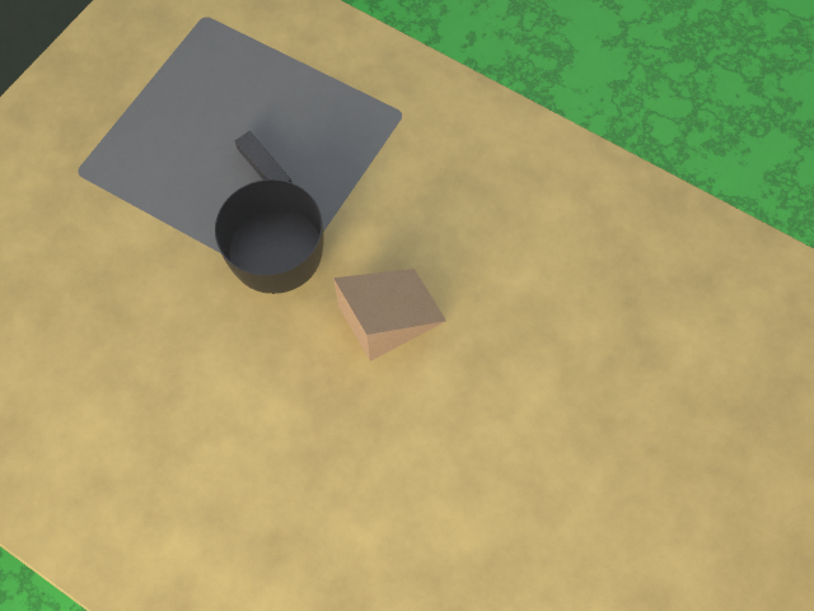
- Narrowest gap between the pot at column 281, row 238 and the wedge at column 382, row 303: 4 centimeters
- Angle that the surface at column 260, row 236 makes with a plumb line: 90 deg
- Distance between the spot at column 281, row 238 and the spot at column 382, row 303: 15 centimeters
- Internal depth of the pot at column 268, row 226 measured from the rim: 5 centimeters
